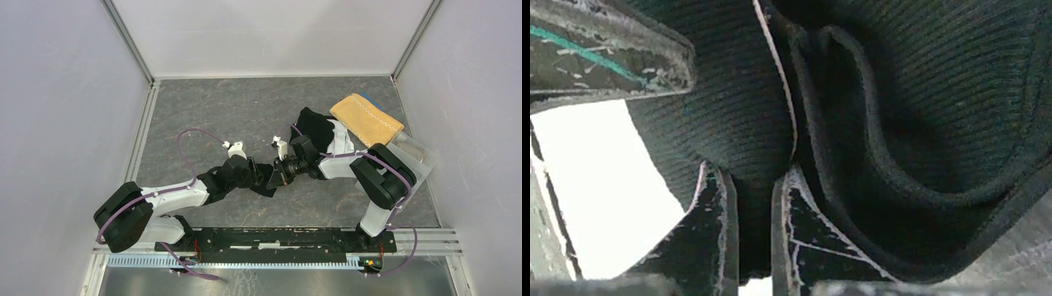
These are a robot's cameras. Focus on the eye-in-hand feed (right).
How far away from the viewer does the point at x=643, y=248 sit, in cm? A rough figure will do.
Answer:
Around 22 centimetres.
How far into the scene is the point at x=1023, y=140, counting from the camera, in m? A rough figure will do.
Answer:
Looks like 0.11 metres.
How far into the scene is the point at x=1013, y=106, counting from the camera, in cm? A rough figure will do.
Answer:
Estimated at 11 centimetres.
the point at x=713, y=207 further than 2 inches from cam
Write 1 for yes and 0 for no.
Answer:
1
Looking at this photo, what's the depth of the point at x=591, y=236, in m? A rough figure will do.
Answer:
Looks like 0.24 metres.
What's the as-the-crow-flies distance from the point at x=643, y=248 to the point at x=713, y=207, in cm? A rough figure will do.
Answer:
About 12 centimetres, straight-line.
